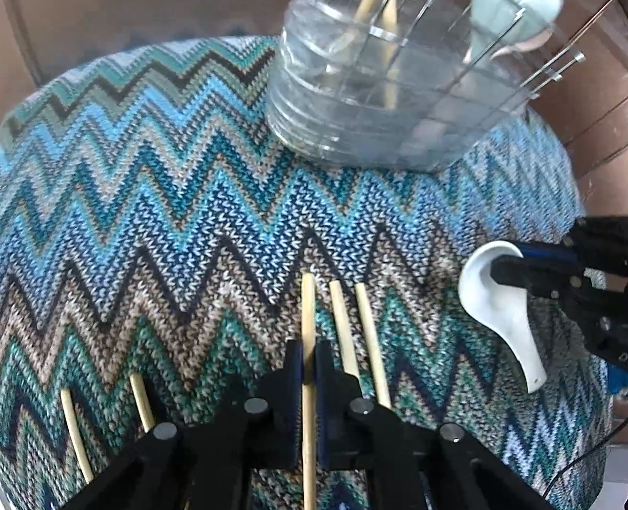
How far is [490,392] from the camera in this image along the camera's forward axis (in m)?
0.15

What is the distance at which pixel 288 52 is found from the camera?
0.11 metres

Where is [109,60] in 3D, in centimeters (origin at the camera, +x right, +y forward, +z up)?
(-16.3, 15.4, 16.1)

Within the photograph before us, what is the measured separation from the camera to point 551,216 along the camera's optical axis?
21.7 cm

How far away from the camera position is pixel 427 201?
0.18 m

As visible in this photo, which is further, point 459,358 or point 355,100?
point 459,358

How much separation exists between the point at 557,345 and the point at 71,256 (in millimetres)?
346

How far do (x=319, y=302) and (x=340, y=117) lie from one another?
3.50 inches

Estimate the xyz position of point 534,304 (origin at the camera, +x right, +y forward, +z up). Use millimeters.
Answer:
(172, 179, -36)

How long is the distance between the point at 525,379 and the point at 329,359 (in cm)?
16.6

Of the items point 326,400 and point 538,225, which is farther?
point 538,225

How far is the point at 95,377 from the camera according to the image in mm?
99

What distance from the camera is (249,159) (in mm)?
153

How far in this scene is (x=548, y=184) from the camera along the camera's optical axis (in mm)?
228

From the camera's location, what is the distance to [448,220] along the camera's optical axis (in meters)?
0.18

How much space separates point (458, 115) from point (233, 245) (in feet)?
0.43

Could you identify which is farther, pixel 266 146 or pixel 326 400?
pixel 266 146

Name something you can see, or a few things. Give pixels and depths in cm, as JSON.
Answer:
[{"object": "wooden chopstick", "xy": [309, 313], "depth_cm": 13.1}, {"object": "spoon", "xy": [500, 303], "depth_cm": 14.7}, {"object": "zigzag knitted cloth", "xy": [146, 198], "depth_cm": 13.2}]
